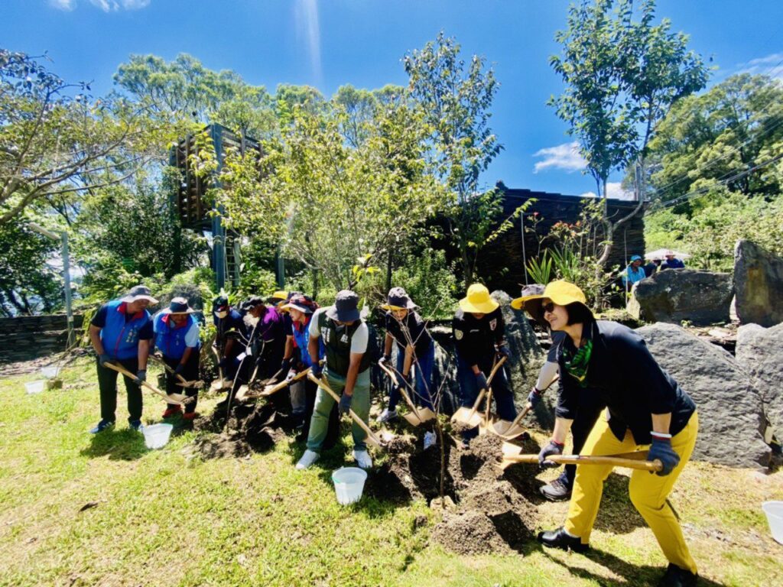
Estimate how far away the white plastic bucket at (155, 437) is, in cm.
411.7
